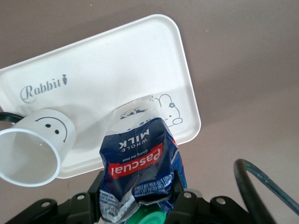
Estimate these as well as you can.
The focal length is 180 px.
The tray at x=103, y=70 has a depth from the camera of 11.1 inches.
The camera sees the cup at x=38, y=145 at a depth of 11.6 inches.
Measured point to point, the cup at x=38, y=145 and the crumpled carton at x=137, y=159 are 9.2 inches apart.
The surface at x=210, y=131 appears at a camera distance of 13.4 inches.
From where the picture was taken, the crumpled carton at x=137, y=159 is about 5.6 inches away.
